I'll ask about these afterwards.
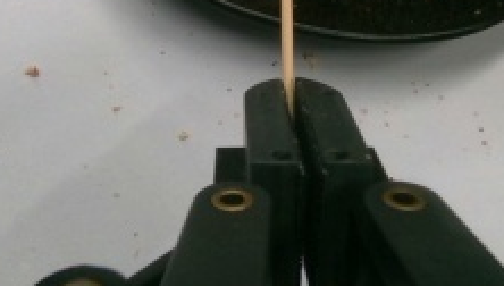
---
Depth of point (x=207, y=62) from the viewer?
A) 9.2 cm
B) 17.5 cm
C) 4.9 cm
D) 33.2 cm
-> B
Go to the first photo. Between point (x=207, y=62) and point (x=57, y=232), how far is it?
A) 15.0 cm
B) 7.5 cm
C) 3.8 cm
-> B
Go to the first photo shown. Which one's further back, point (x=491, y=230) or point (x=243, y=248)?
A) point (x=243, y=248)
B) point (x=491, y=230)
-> B
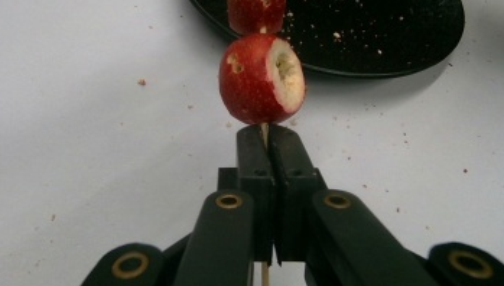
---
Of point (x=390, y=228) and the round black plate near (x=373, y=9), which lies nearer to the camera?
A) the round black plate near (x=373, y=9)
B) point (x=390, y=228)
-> B
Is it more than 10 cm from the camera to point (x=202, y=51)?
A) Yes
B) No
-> A
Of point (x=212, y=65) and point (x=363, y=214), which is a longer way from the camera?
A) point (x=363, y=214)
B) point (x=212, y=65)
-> B
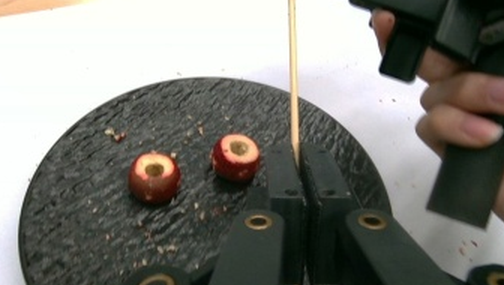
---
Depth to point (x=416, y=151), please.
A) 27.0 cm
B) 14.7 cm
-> A
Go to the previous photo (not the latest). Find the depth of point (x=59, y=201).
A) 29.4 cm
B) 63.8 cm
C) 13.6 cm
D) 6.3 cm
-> C
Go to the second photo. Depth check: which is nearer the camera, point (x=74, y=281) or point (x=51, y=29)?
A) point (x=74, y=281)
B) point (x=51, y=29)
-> A
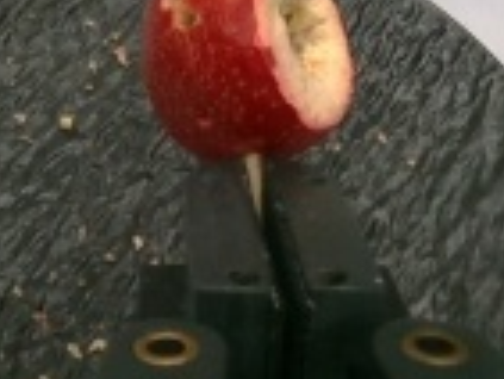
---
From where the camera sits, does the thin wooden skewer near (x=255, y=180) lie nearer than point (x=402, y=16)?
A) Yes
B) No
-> A
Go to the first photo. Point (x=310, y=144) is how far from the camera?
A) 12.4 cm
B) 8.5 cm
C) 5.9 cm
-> B
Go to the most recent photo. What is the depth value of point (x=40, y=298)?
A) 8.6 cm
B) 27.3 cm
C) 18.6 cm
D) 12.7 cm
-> C
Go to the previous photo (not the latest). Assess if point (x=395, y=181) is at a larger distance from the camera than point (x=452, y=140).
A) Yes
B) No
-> A
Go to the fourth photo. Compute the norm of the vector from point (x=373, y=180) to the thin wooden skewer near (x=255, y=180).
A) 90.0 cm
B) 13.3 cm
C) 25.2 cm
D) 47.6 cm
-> B
